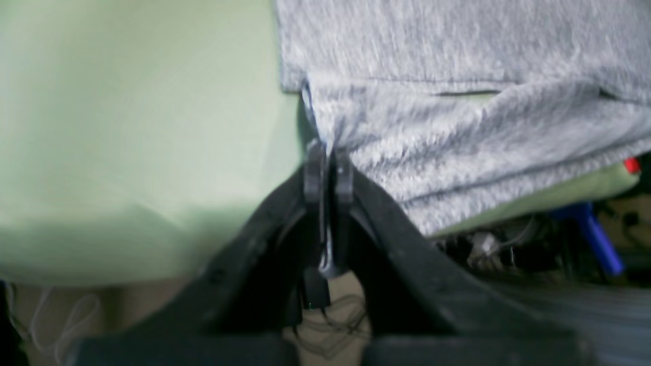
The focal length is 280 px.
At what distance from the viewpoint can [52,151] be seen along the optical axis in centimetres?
12.0

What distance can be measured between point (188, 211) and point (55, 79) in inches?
3.45

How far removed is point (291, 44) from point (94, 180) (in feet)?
0.370

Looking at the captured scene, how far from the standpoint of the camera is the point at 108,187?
121 mm

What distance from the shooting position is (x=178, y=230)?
0.125 metres

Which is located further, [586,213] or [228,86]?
[586,213]

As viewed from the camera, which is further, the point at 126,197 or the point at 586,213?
the point at 586,213

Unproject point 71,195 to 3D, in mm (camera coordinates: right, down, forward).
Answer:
(-112, 4, 118)

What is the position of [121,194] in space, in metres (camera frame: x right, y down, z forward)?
(-0.093, 0.004, 0.121)

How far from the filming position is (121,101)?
129 mm

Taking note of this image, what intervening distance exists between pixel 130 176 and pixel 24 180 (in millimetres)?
42

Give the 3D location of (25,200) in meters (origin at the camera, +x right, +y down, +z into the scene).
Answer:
(-0.129, 0.006, 0.114)

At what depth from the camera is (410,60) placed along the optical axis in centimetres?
15.4

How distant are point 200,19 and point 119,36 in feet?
0.128

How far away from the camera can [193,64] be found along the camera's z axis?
13.8 cm

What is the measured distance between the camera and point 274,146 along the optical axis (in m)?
0.138

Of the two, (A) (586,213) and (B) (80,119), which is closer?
(B) (80,119)

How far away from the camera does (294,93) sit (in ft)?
0.472

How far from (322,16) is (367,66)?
1.48 inches

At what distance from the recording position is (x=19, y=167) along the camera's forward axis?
0.116m

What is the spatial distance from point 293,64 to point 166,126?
69 millimetres
